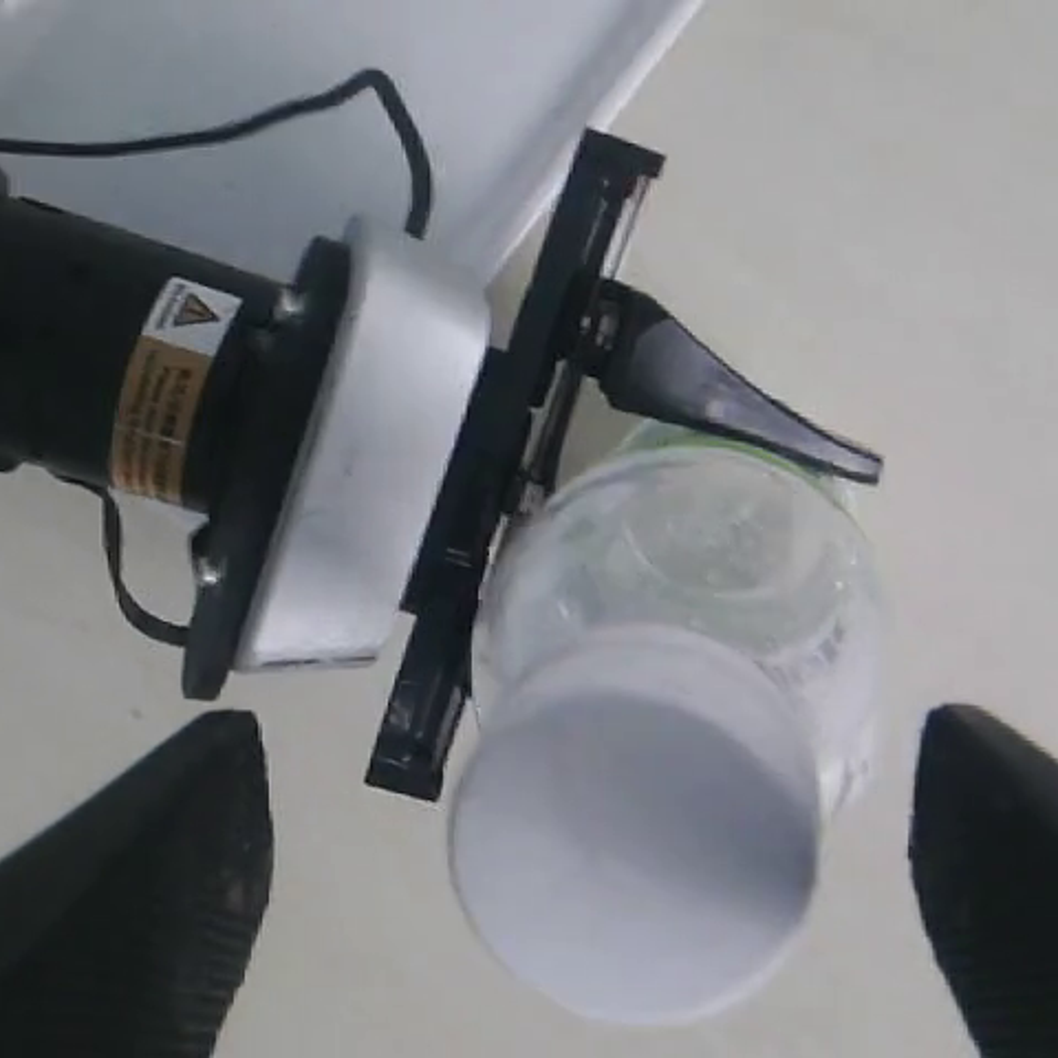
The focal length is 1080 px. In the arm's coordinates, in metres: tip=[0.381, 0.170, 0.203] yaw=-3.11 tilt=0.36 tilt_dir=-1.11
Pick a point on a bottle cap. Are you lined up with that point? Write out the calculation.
Bottle cap: at (633, 849)
Where the gripper would land: (597, 790)
Gap right in the image ≈ 0.004 m
Gap up in the image ≈ -0.004 m
Image right, in the arm's axes = (cos(yaw), sin(yaw)) = (cos(-3.11), sin(-3.11)) = (-1.000, -0.032)
Image up, in the arm's axes = (-sin(yaw), cos(yaw)) = (0.032, -1.000)
Move = gap right × image right + gap up × image up = 0.004 × (-1.000, -0.032) + (-0.004) × (0.032, -1.000) = (-0.004, 0.004) m
Goal = tip + move = (0.381, 0.170) + (-0.004, 0.004) = (0.377, 0.174) m
Length of the move = √((-0.004)² + 0.004²) = 0.006 m
Lined up (within 0.02 m)? 0.006 < 0.02, so yes
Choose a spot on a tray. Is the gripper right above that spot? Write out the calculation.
Tray: at (322, 65)
Where the gripper would land: (597, 790)
Gap right in the image ≈ -0.124 m
Gap up in the image ≈ 0.163 m
Image right, in the arm's axes = (cos(yaw), sin(yaw)) = (cos(-3.11), sin(-3.11)) = (-1.000, -0.032)
Image up, in the arm's axes = (-sin(yaw), cos(yaw)) = (0.032, -1.000)
Move = gap right × image right + gap up × image up = -0.124 × (-1.000, -0.032) + 0.163 × (0.032, -1.000) = (0.129, -0.159) m
Goal = tip + move = (0.381, 0.170) + (0.129, -0.159) = (0.510, 0.011) m
Length of the move = √(0.129² + (-0.159)²) = 0.205 m
Lined up (within 0.02 m)? 0.205 ≥ 0.02, so no
